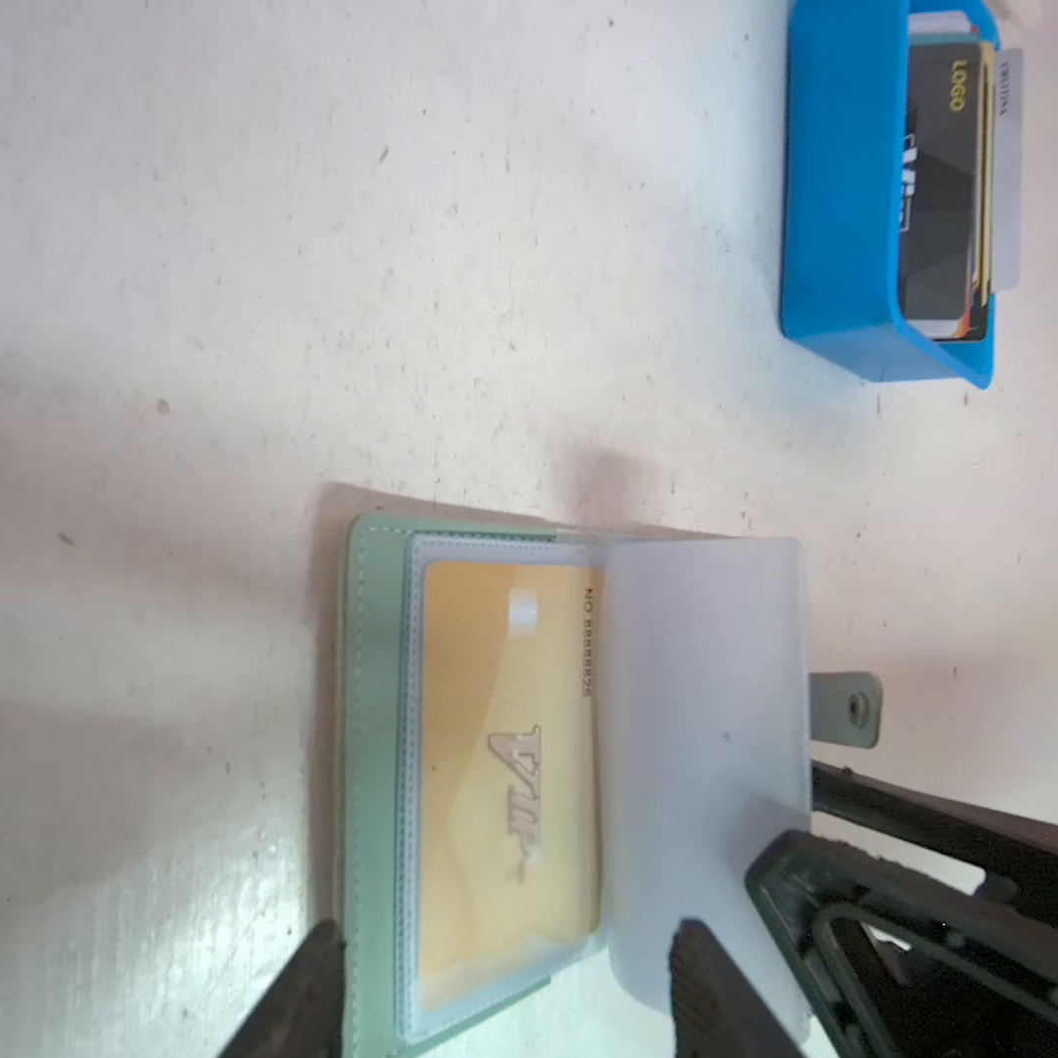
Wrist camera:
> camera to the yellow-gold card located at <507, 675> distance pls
146 mm
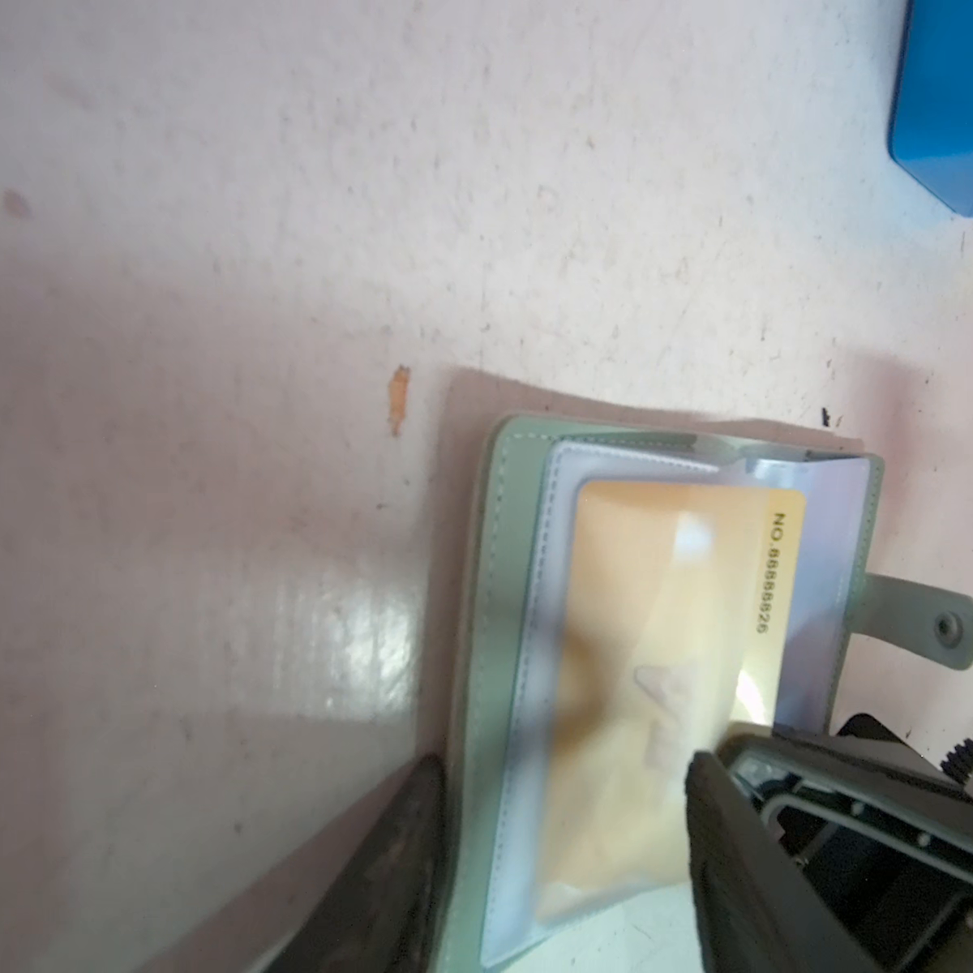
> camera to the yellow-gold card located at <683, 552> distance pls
104 mm
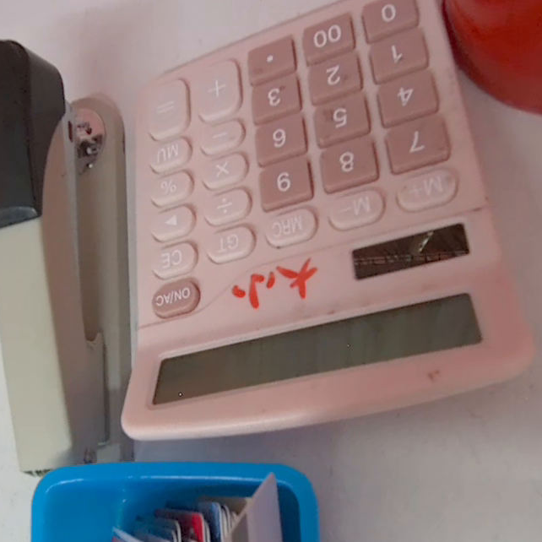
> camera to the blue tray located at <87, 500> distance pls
183 mm
